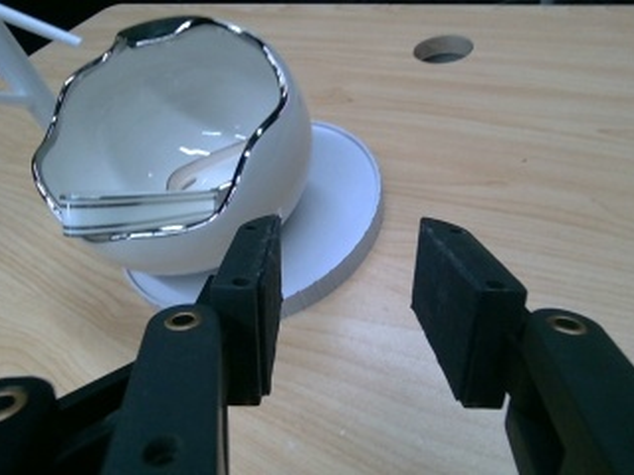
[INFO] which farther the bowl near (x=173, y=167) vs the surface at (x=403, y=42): surface at (x=403, y=42)
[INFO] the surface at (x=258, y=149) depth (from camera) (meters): 0.18
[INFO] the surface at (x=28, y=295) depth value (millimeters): 275
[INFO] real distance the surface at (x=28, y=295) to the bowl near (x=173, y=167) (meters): 0.13
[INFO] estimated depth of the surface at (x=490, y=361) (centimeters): 8
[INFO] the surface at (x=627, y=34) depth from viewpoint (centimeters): 33
